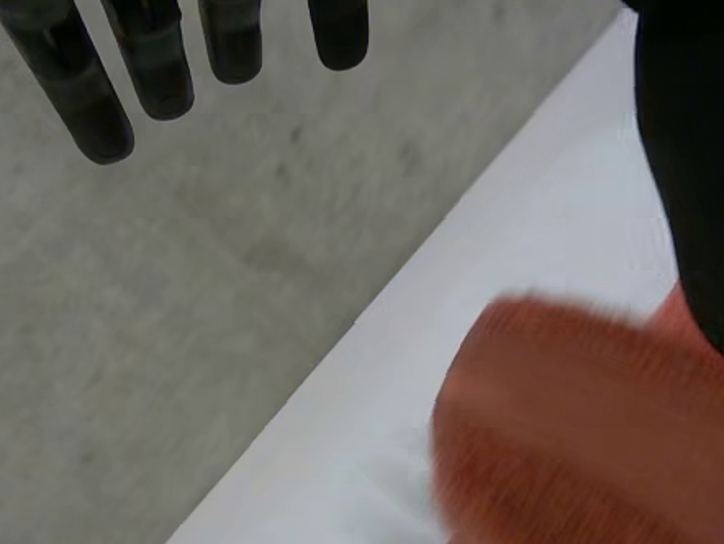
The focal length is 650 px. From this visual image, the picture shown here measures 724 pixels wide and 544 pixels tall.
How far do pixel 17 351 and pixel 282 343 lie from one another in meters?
0.227

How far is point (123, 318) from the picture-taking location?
22.11 inches

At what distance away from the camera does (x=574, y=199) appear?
0.421 meters

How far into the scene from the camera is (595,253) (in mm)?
336

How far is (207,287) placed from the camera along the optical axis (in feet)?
1.934

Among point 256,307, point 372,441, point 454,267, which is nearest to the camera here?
point 372,441

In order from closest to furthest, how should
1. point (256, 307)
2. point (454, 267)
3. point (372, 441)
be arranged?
1. point (372, 441)
2. point (454, 267)
3. point (256, 307)

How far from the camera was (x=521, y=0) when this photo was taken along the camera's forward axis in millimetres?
742

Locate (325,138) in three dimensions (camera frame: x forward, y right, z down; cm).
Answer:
(64.4, -3.7, -13.2)

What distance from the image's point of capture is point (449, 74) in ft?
2.295

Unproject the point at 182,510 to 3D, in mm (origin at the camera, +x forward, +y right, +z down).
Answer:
(563, -161, 213)

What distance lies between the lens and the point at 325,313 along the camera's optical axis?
627 millimetres

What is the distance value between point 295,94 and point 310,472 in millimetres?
380

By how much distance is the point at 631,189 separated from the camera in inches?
14.28

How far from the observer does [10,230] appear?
21.14 inches

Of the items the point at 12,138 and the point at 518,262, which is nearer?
the point at 518,262

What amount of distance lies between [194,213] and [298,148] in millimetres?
122

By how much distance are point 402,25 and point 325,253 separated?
0.845ft

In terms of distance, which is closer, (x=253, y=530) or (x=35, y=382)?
(x=253, y=530)

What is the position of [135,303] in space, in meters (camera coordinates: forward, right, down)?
(0.566, -0.201, 0.029)

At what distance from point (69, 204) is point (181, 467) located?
25.1 centimetres

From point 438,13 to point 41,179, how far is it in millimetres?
434

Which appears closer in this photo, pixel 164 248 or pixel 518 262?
pixel 518 262
